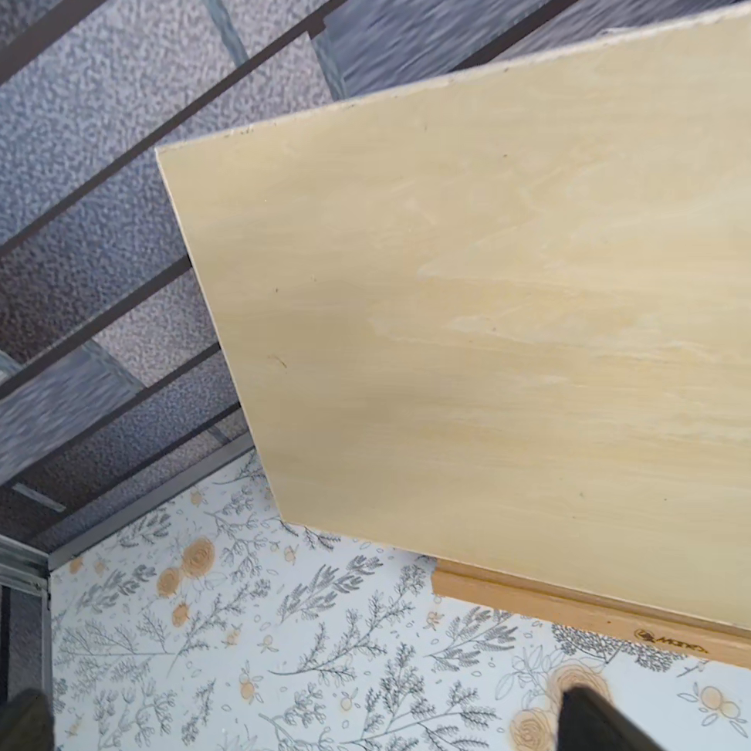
Relative to the jaws and in their own frame, the pale plywood board at column 618, row 296 is 0.15 metres right, 0.02 metres up and 0.18 metres forward.
